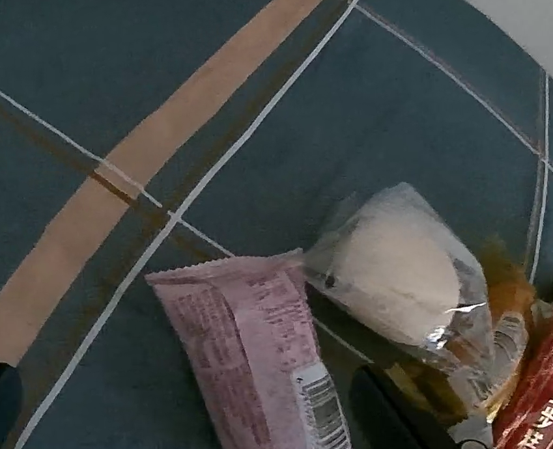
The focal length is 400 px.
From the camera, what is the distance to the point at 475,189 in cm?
23.8

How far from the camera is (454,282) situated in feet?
0.503

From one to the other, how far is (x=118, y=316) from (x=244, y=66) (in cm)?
15.5

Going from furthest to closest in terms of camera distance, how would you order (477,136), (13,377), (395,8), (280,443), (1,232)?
1. (395,8)
2. (477,136)
3. (1,232)
4. (280,443)
5. (13,377)

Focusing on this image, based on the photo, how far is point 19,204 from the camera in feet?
0.509

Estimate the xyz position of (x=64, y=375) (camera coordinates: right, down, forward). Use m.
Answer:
(-0.084, 0.062, 0.136)

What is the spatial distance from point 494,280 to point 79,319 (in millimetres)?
212

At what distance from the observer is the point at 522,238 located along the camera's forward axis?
23.9 centimetres

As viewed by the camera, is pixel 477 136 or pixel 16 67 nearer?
pixel 16 67

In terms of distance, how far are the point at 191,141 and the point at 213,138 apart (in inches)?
0.43

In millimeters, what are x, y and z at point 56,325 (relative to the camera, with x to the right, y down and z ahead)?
(-90, 42, 143)

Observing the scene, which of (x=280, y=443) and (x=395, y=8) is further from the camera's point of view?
(x=395, y=8)

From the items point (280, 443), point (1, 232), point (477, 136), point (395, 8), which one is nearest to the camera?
point (280, 443)

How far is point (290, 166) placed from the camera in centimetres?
20.2

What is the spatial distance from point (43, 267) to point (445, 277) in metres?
0.170

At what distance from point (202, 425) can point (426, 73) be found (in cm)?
26.8

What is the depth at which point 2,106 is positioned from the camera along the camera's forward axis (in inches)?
6.66

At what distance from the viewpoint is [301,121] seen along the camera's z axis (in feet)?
0.703

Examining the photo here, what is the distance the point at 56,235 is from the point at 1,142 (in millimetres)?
63

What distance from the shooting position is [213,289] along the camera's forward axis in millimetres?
135

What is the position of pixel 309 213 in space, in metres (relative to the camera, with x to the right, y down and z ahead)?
(0.016, -0.006, 0.195)

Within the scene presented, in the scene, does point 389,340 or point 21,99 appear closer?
point 389,340

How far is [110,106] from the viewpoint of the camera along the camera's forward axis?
18.6 centimetres
